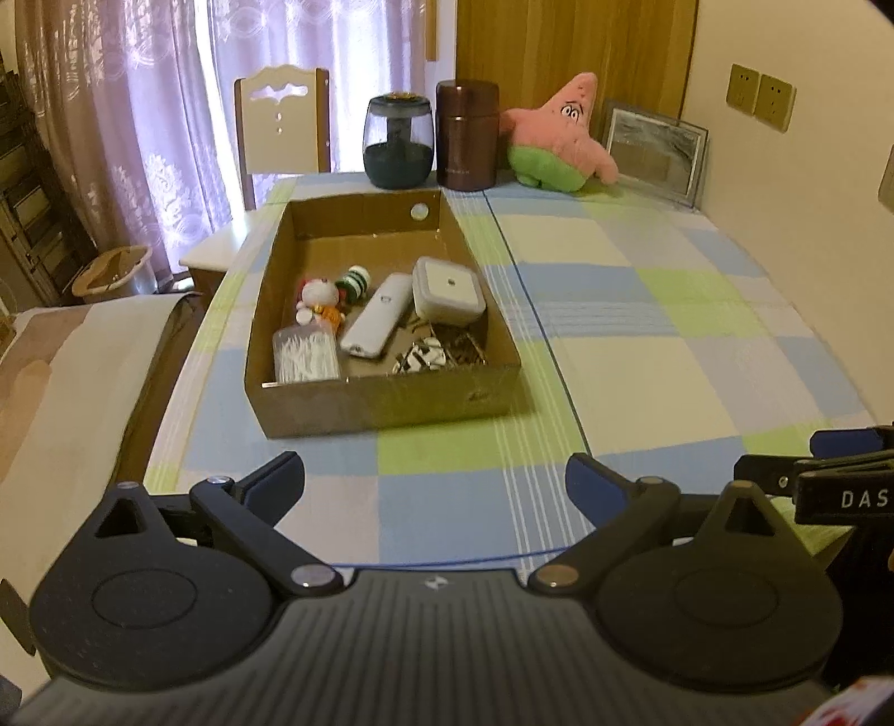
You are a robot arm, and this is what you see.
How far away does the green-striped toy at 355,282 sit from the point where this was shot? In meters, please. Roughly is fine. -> 0.44 meters.
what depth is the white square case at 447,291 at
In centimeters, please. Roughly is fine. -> 37 centimeters.
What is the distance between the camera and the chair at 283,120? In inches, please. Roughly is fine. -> 45 inches.
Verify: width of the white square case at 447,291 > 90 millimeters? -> No.
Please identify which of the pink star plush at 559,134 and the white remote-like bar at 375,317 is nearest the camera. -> The white remote-like bar.
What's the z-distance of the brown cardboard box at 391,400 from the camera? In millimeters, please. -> 314 millimeters.
